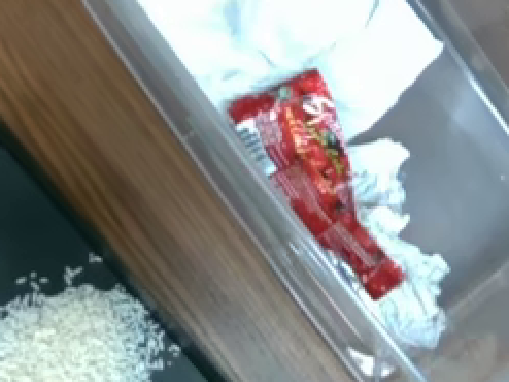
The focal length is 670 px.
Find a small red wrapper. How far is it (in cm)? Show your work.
Location: (316, 176)
Edges: (272, 89), (355, 276)
Span in the image = √((355 - 272)² + (276 - 89)²) = 205 px
Physical span ≈ 11.5 cm
Depth = focal length × physical span / span in the image = 670 × 11.5 / 205 = 37.6 cm
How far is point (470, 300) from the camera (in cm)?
42.8
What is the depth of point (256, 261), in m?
0.412
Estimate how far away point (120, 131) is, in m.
0.401
